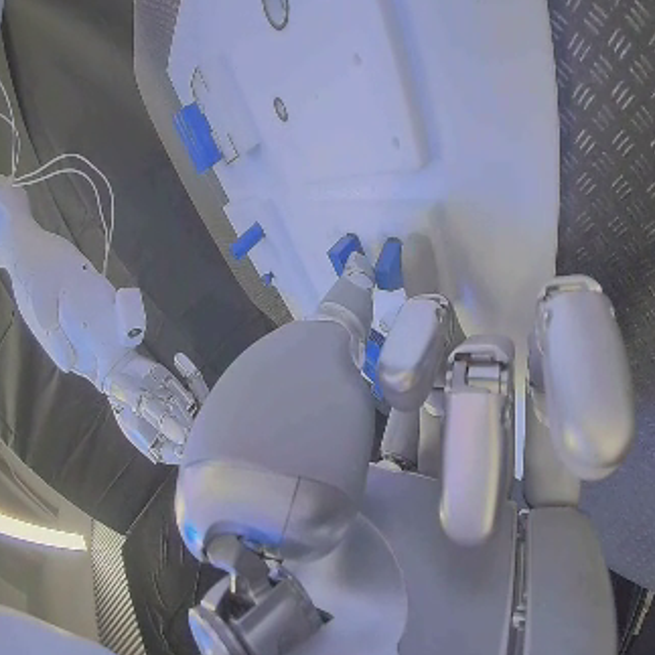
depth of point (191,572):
888 millimeters
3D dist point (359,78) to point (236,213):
264 millimeters
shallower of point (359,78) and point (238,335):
point (359,78)
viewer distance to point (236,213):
323 millimeters
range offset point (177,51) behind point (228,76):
51 millimeters
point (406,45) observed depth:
77 millimeters
